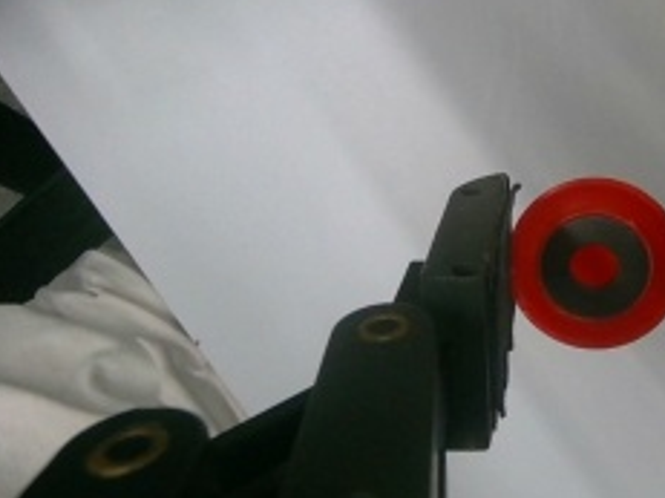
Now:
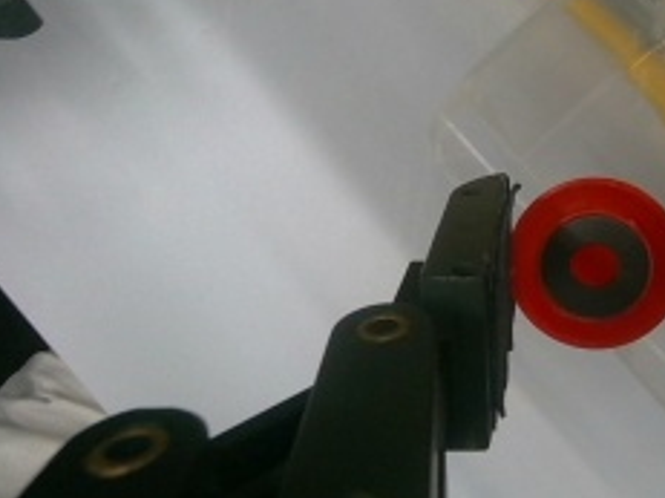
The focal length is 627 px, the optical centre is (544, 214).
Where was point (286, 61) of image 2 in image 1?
out of view
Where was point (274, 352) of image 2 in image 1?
[340, 251]
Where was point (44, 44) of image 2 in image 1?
out of view
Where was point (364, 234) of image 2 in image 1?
[444, 133]
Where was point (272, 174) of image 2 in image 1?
[349, 61]
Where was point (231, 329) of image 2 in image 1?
[295, 223]
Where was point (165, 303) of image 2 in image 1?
[227, 190]
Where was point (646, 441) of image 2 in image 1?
out of view
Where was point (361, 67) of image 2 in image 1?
out of view
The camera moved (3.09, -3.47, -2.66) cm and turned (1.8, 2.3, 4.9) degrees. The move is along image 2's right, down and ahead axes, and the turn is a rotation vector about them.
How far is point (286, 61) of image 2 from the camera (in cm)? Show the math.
Match in image 1: out of view, so can't triangulate
Depth by eye ≈ 33.7 cm
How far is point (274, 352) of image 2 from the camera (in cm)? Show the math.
Match in image 1: (340, 251)
Lens distortion: small
Corrected for the turn = (340, 251) rotated by (-1.8, -2.3, -4.9) degrees = (316, 290)
Shift in y = 290 − 352 = -62 px
Pixels from centre = 290 − 214 = 76 px
Depth = (focal length × move down − pixels from centre × move ahead) / shift = (627 × (-3.47) − 76 × (-2.66)) / (-62) = (-2175.69 − (-202.16)) / (-62) = -1973.53 / (-62) = 31.8 cm
